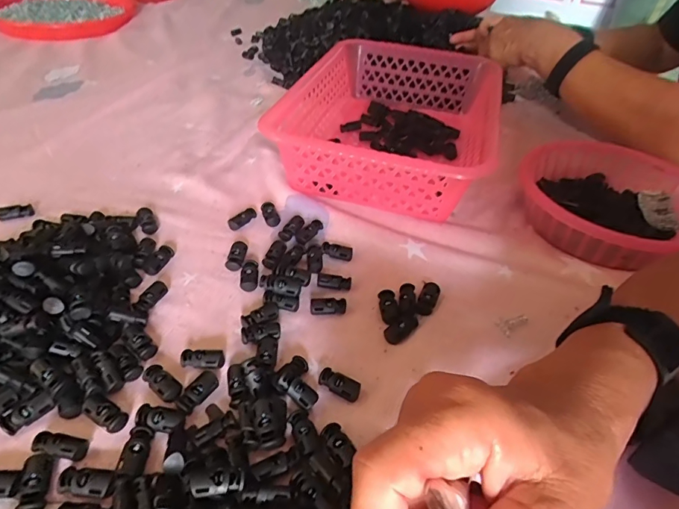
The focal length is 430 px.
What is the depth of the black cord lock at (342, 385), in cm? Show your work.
Edge pixels: (319, 374), (359, 395)
Physical size ≈ 3.0 cm
Size in the image = sqrt((359 - 319)^2 + (395 - 374)^2) = 45 px
Distance from the camera = focal length * physical size / size in the image = 430 * 3.0 / 45 = 28.7 cm
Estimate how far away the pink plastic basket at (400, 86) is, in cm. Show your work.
Edge pixels: (257, 130), (500, 130)
Physical size ≈ 28.1 cm
Size in the image = 500 - 257 = 243 px
Distance from the camera = focal length * physical size / size in the image = 430 * 28.1 / 243 = 49.7 cm
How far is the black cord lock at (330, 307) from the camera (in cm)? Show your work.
Edge pixels: (309, 306), (346, 306)
Physical size ≈ 2.8 cm
Size in the image = 346 - 309 = 37 px
Distance from the camera = focal length * physical size / size in the image = 430 * 2.8 / 37 = 32.5 cm
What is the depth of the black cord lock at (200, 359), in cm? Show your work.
Edge pixels: (180, 358), (225, 359)
Physical size ≈ 3.0 cm
Size in the image = sqrt((225 - 180)^2 + (359 - 358)^2) = 45 px
Distance from the camera = focal length * physical size / size in the image = 430 * 3.0 / 45 = 28.7 cm
